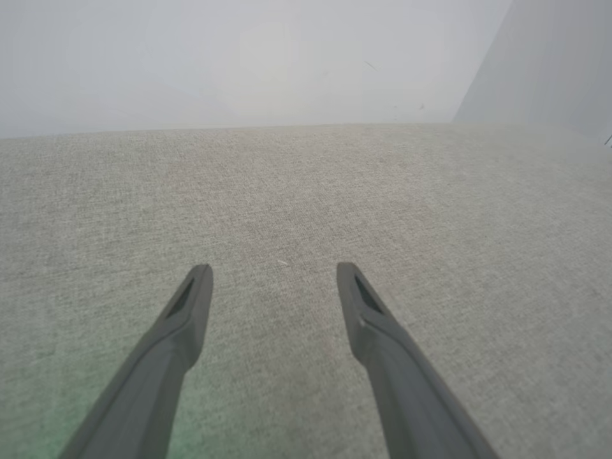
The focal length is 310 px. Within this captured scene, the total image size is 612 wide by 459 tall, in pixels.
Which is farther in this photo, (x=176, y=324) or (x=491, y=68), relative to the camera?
(x=491, y=68)

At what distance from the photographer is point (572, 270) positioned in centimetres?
18.8

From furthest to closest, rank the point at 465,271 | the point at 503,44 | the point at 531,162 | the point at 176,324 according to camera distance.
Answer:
the point at 503,44 → the point at 531,162 → the point at 465,271 → the point at 176,324

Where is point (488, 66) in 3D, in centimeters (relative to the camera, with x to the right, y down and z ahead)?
(35.2, -31.5, 61.5)

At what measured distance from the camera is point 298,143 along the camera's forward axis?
24.8 cm

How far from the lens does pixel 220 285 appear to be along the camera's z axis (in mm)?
132

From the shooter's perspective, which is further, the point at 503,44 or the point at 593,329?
the point at 503,44

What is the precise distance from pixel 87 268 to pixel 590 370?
22.2cm

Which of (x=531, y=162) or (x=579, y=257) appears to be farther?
(x=531, y=162)

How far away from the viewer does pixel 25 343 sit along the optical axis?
99 mm

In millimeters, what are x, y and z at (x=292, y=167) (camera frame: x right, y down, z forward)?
(-9, -43, 217)

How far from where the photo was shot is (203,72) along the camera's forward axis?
38.3 centimetres

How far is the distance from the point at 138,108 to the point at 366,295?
0.404 meters

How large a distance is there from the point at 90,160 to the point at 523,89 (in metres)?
0.838

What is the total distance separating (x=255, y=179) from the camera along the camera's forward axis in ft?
0.644

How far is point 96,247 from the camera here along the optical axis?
0.134 metres

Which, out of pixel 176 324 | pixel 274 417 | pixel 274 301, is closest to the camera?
pixel 176 324

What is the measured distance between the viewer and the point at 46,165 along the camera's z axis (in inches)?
6.91

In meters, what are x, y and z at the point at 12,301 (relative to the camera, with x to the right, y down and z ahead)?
(-0.112, 0.028, 0.108)

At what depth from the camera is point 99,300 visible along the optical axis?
11.6 centimetres

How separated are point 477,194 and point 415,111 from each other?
43.1cm

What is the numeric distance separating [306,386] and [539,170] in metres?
0.297

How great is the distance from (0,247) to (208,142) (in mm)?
140
